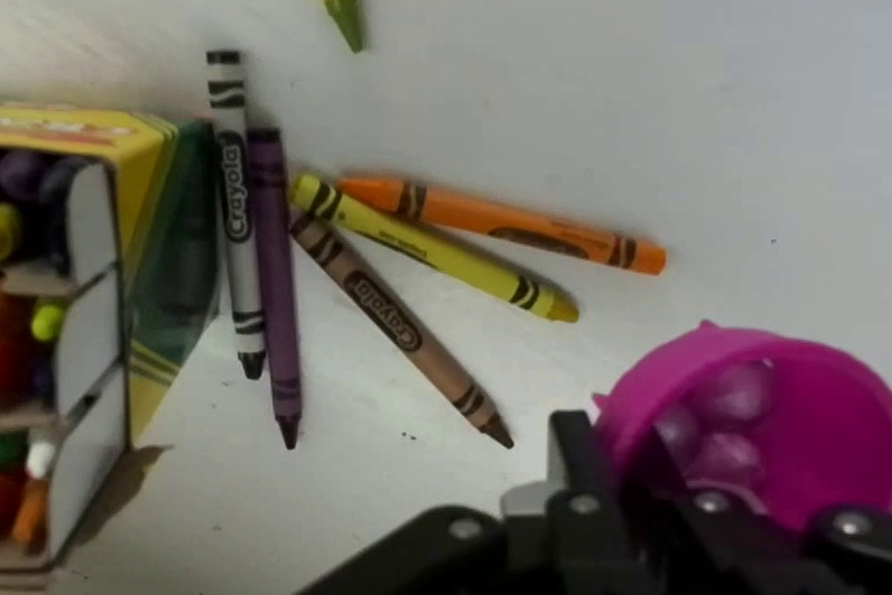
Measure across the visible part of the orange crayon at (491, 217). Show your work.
Physical size: about 9.4 cm
Endpoints: (334, 181), (667, 259)
Apparent size = sqrt((667 - 334)^2 + (259 - 181)^2) = 342 px
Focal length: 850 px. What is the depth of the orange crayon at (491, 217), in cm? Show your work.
Distance = focal length * physical size / apparent size = 850 * 9.4 / 342 = 23.4 cm
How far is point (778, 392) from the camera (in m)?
0.18
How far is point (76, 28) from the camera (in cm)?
21.5
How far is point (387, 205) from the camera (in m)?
0.23
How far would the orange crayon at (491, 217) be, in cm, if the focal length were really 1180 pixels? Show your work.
Distance = focal length * physical size / apparent size = 1180 * 9.4 / 342 = 32.4 cm
